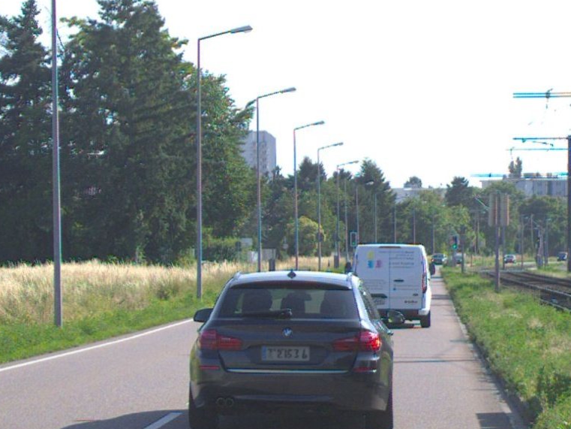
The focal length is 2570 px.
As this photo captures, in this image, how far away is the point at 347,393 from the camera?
21.8 metres

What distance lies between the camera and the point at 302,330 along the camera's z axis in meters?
21.9

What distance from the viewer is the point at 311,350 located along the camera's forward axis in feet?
71.8

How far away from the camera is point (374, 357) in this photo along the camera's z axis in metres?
21.9

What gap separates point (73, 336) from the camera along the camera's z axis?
47.1 meters

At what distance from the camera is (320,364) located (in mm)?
21961

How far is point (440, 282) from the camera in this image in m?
59.8
